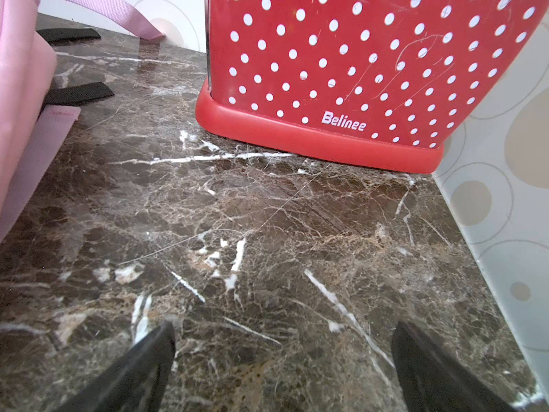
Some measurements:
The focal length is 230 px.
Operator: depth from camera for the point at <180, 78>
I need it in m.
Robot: 0.298 m
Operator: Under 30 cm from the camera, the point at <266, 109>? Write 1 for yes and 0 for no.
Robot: 1
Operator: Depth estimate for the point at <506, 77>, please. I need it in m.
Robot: 0.275 m
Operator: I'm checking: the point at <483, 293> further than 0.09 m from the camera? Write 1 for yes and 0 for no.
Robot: 1
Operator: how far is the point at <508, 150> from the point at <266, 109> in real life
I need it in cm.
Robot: 29.8 cm
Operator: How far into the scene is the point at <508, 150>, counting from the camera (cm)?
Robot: 26.7 cm
